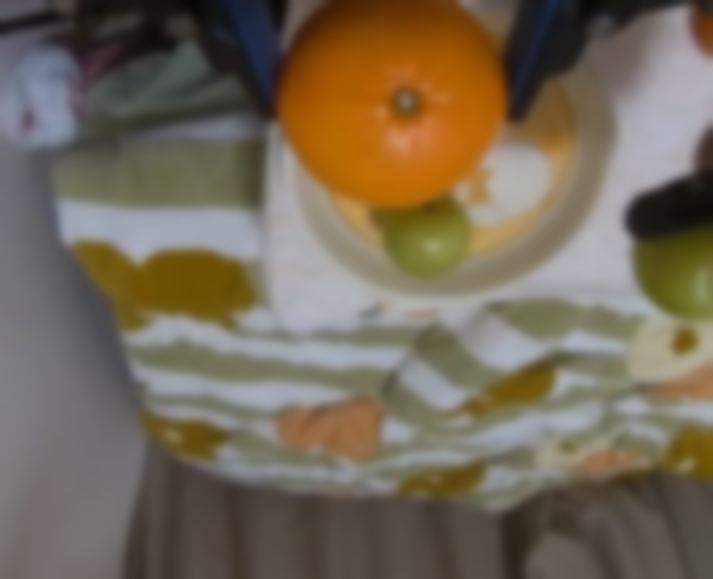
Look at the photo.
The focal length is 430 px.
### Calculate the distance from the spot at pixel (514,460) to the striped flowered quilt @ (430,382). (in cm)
50.1

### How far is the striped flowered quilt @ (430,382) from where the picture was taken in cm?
68.3

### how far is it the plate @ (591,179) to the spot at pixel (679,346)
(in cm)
69.4

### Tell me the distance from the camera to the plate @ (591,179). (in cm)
23.9

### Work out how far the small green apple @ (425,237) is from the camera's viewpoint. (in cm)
24.0

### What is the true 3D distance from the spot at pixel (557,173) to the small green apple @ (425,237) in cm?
10.6

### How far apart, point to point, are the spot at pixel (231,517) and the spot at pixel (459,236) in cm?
128.8

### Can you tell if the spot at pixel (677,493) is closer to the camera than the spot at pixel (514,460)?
no

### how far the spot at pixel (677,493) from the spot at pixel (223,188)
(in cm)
173.4

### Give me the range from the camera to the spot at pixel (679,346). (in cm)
68.5

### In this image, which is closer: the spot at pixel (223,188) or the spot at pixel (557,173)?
spot at pixel (557,173)

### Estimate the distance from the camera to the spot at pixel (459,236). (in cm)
24.7

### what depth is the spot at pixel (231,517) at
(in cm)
118.0

